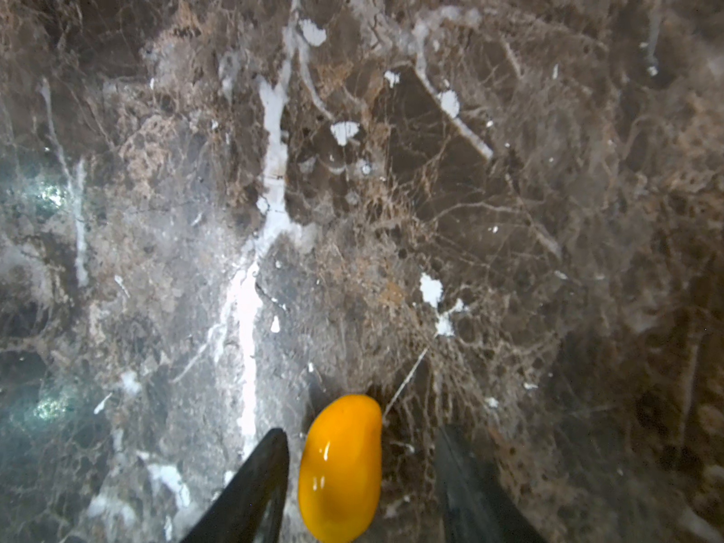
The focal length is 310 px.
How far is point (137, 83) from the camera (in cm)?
12.2
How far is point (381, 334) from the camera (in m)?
0.108
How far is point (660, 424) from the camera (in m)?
0.099
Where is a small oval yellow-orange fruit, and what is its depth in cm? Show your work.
Position in the image: (339, 472)
Opposite edges: (300, 468), (381, 468)
Size in the image = 381 - 300 = 81 px
Real size ≈ 2.4 cm
Depth = focal length * real size / size in the image = 310 * 2.4 / 81 = 9.2 cm
